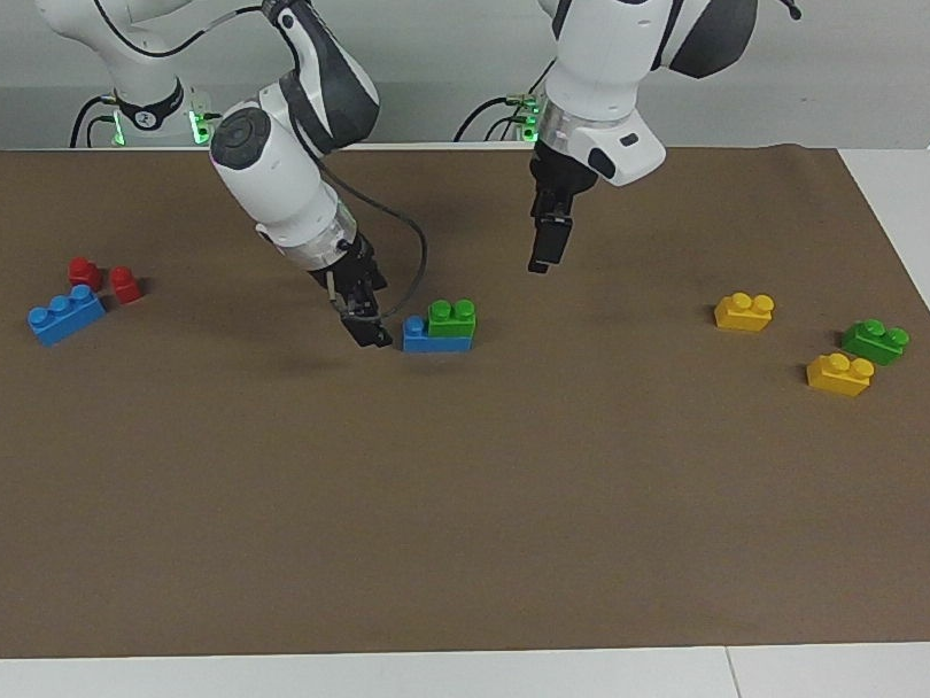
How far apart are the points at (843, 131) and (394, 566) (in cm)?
208.2
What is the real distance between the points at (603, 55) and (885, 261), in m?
0.81
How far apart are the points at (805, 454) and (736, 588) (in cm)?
22.1
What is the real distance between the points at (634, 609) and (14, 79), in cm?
185.7
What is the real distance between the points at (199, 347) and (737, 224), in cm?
87.6
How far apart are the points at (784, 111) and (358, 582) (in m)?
1.93
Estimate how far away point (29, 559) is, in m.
0.83
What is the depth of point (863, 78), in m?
1.97
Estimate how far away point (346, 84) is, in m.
0.73
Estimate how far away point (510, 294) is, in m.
1.07
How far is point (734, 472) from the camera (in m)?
0.91
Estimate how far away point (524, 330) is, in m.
1.03
